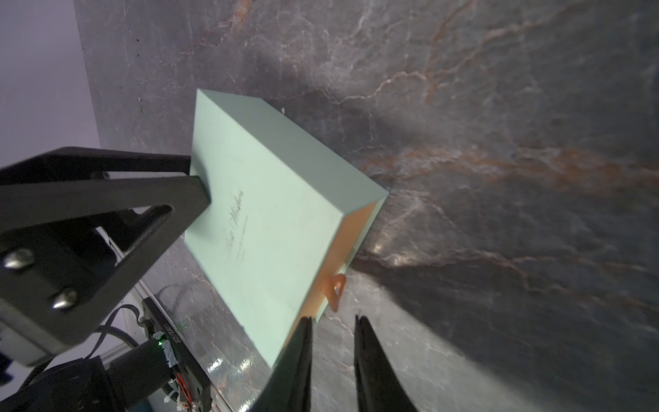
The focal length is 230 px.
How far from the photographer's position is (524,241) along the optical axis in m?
0.072

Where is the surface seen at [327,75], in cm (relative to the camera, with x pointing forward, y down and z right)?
(10.0, -5.0, -0.2)

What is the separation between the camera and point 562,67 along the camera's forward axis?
0.195 ft

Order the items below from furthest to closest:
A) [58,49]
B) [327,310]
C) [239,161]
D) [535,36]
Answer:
[58,49], [327,310], [239,161], [535,36]

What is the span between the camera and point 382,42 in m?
0.084

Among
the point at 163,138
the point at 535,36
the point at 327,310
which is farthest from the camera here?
the point at 163,138

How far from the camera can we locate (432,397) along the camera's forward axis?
0.102 meters

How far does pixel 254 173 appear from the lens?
0.295ft

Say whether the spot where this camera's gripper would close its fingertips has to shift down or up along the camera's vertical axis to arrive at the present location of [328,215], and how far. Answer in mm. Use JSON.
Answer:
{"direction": "up", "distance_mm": 46}

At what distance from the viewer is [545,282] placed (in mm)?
70

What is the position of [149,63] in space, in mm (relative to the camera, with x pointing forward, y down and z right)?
(197, -109, -155)

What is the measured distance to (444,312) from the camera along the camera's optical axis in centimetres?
9.1

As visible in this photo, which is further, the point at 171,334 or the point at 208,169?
the point at 171,334

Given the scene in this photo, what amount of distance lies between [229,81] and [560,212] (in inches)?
6.38

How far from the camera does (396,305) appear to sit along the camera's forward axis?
103 mm

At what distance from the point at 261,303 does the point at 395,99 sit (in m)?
0.095

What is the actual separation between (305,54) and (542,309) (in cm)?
12.5

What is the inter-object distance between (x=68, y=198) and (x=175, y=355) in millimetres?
330

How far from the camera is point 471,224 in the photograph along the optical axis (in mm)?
79

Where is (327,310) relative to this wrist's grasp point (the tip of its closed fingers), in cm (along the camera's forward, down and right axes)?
(3.5, 0.7, -0.3)

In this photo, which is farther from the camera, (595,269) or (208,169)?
(208,169)

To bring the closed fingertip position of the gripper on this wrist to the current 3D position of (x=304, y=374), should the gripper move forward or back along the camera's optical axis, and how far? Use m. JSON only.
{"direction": "back", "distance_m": 0.020}

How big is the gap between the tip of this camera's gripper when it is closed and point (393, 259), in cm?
3.8

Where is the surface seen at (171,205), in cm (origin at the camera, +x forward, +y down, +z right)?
(10.7, 0.2, -7.4)

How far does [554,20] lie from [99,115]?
0.470m

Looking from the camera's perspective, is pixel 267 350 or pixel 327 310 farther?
pixel 327 310

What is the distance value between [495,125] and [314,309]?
95mm
